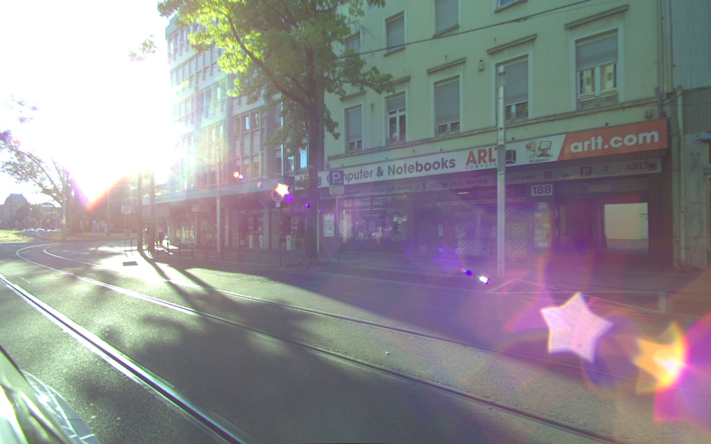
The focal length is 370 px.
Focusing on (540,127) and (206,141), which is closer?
(540,127)

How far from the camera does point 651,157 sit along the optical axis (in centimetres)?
1073

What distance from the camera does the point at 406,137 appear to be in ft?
53.5

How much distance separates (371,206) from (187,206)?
19291 mm

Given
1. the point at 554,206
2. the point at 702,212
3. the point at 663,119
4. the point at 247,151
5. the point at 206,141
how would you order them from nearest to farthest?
the point at 663,119 < the point at 702,212 < the point at 554,206 < the point at 247,151 < the point at 206,141

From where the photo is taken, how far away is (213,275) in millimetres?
10566

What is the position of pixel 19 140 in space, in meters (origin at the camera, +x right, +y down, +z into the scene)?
(-43.80, -10.40, 48.96)

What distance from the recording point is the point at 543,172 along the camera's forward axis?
12.6m

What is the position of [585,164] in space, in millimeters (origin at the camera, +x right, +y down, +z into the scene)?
(7531, -1736, 11811)

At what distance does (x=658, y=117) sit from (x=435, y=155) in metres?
6.19

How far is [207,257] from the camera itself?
17708 mm

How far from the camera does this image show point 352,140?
2088 cm

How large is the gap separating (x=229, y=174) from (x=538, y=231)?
19.5 m

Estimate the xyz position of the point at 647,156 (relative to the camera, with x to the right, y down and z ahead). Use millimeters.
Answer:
(8663, -1809, 10754)

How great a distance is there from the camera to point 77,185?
6237 centimetres

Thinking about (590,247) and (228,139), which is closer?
(590,247)

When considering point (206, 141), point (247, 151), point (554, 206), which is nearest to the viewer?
point (554, 206)

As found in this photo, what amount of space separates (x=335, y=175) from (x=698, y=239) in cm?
1128

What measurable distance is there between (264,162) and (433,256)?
1353cm

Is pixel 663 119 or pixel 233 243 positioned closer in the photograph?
pixel 663 119

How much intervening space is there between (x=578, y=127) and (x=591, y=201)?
32.8 feet

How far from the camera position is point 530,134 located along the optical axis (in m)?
11.2

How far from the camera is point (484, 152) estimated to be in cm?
1217
